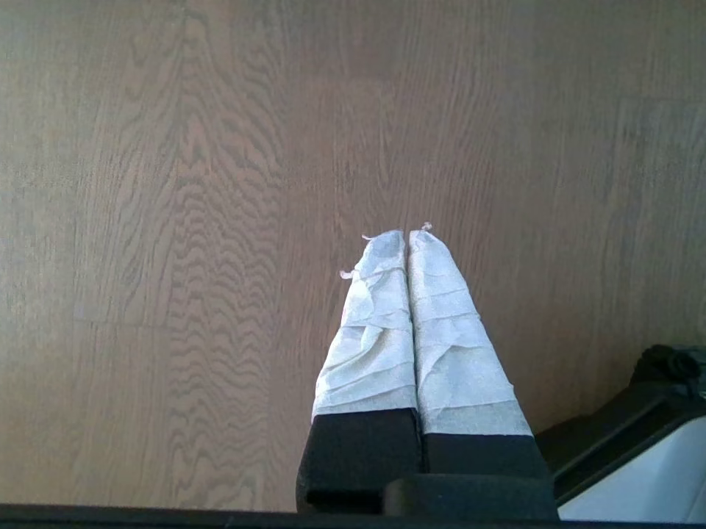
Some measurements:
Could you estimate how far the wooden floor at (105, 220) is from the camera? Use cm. about 60 centimeters
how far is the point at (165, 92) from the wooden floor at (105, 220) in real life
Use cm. about 18 centimeters
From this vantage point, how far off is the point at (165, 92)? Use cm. about 58 centimeters
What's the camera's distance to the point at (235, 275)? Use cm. about 60 centimeters
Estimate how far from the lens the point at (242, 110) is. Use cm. about 58 centimeters
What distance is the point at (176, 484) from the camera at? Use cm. about 62 centimeters
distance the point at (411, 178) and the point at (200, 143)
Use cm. about 26 centimeters
